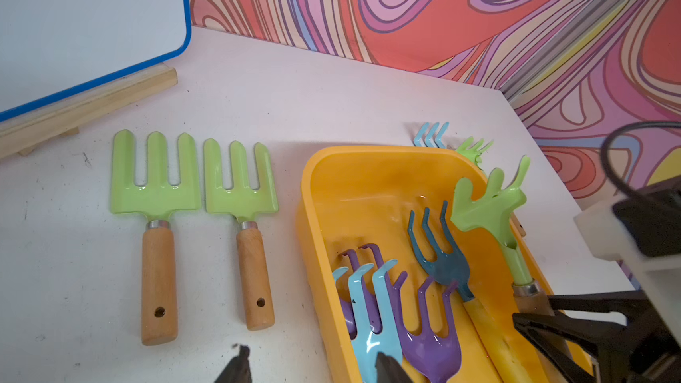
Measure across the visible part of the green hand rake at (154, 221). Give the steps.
Actual span ≈ 18.4 cm
Edges: (148, 345), (159, 132)
Apparent span = √((159 − 148)² + (345 − 132)²) = 213 px
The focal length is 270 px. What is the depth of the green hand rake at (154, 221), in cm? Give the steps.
Distance = focal length × actual span ÷ apparent span = 270 × 18.4 ÷ 213 = 23.3 cm
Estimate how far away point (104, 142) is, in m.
0.245
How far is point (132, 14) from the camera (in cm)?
21.2
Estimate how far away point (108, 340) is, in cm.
18.6
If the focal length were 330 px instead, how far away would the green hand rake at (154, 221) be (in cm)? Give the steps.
Distance = focal length × actual span ÷ apparent span = 330 × 18.4 ÷ 213 = 28.5 cm
